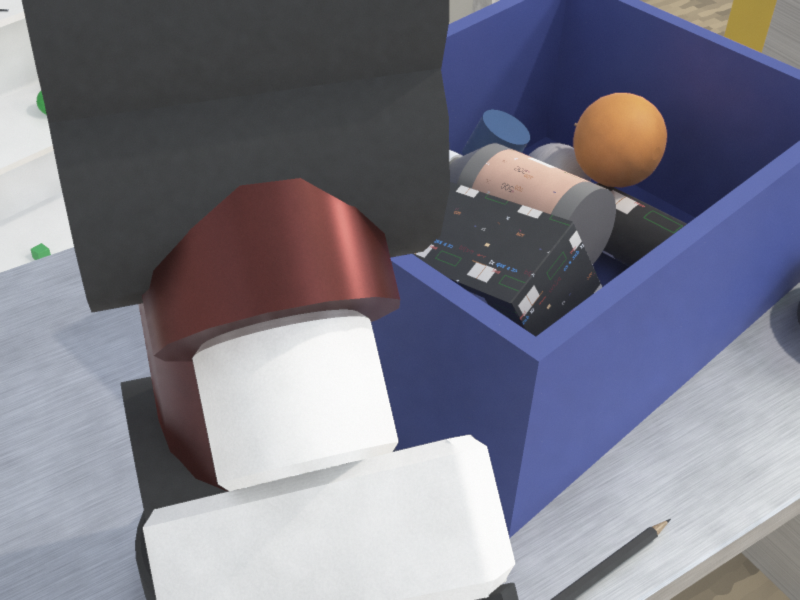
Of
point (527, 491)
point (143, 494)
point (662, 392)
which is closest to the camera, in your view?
point (143, 494)

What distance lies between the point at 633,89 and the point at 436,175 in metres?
0.675

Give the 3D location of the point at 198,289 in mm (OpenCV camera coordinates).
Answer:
(-58, -3, 305)

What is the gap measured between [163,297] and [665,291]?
44.1cm

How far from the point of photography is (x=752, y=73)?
2.812 feet

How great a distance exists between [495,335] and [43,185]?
77.88 inches

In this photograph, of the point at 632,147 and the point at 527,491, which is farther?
the point at 632,147

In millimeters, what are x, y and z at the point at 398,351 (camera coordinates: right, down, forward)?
(-1, 34, 698)

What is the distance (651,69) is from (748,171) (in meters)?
0.122

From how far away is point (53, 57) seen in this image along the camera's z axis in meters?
0.272

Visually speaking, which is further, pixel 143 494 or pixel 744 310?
pixel 744 310

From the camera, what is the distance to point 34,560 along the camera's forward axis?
0.686 metres

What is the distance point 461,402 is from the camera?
67.2cm

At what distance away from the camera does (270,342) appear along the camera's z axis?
0.310 metres

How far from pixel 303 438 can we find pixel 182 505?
0.053 meters

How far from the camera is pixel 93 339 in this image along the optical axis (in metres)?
0.834

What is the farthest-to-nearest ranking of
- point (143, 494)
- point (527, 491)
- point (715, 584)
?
point (715, 584) → point (527, 491) → point (143, 494)

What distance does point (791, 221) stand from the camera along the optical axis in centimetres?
80.4

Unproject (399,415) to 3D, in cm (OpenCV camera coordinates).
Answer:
(0.0, 8.0, 73.7)

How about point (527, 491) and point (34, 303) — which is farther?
point (34, 303)

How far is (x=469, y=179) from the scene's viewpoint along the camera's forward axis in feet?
2.616

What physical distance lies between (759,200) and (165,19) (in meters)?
0.544

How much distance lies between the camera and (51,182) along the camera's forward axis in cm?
238.9
